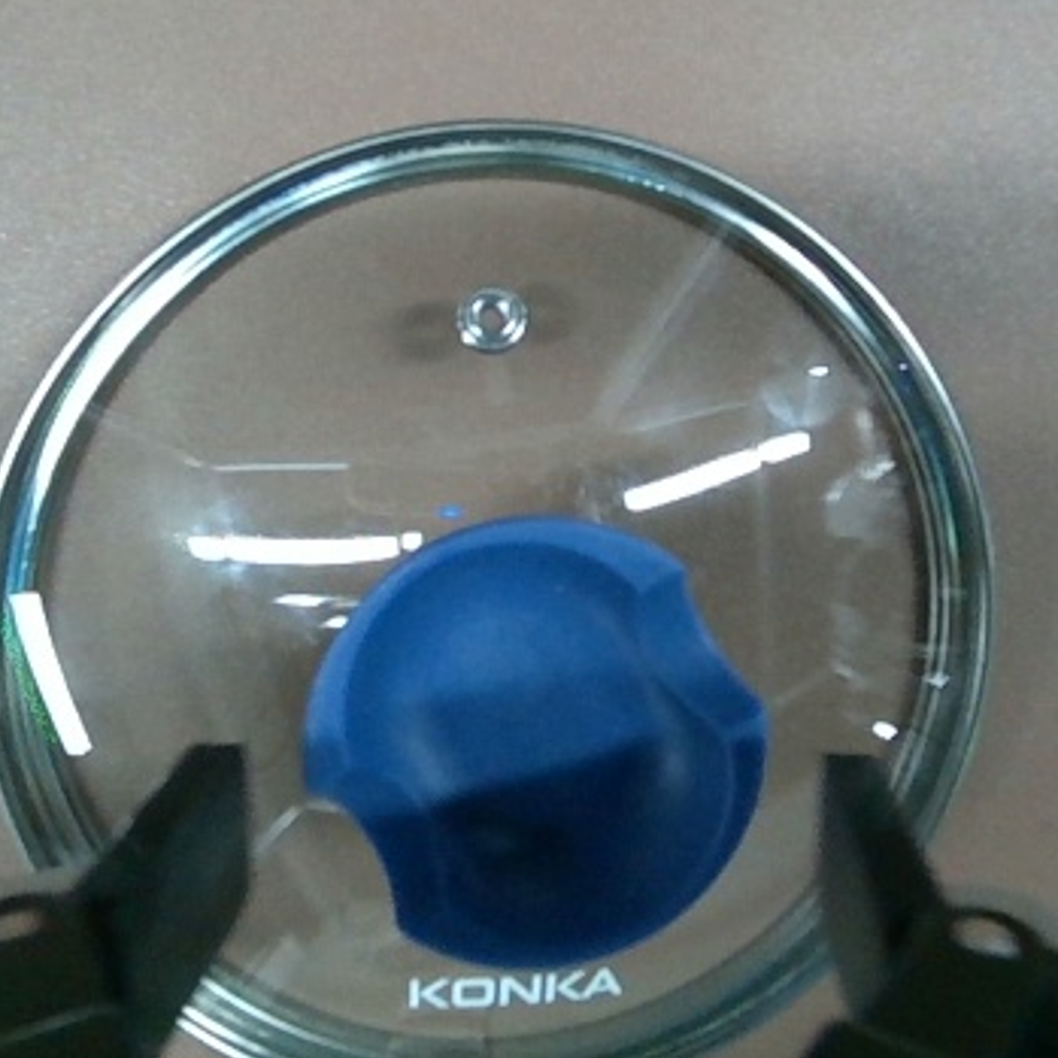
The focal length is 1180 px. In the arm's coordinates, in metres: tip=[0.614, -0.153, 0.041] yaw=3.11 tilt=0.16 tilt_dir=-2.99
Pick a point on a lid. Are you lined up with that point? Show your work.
Lid: at (510, 413)
Where the gripper would land: (532, 836)
Error right in the picture ≈ 0.001 m
Error up in the picture ≈ 0.057 m
Picture right, in the arm's axes = (cos(yaw), sin(yaw)) = (cos(3.11), sin(3.11)) = (-1.000, 0.032)
Picture up, in the arm's axes = (-sin(yaw), cos(yaw)) = (-0.032, -1.000)
Move = error right · picture right + error up · picture up = 0.001 · (-1.000, 0.032) + 0.057 · (-0.032, -1.000) = (-0.003, -0.057) m
Target = tip + move = (0.614, -0.153) + (-0.003, -0.057) = (0.611, -0.210) m
Distance to move = √((-0.003)² + (-0.057)²) = 0.057 m
Lined up (within 0.02 m)? 0.057 ≥ 0.02, so no
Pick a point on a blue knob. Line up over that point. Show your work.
Blue knob: at (541, 686)
Where the gripper would land: (532, 836)
Error right in the picture ≈ 0.001 m
Error up in the picture ≈ 0.024 m
Picture right, in the arm's axes = (cos(yaw), sin(yaw)) = (cos(3.11), sin(3.11)) = (-1.000, 0.032)
Picture up, in the arm's axes = (-sin(yaw), cos(yaw)) = (-0.032, -1.000)
Move = error right · picture right + error up · picture up = 0.001 · (-1.000, 0.032) + 0.024 · (-0.032, -1.000) = (-0.002, -0.024) m
Target = tip + move = (0.614, -0.153) + (-0.002, -0.024) = (0.612, -0.177) m
Distance to move = √((-0.002)² + (-0.024)²) = 0.024 m
Lined up before the move (within 0.02 m)? 0.024 ≥ 0.02, so no
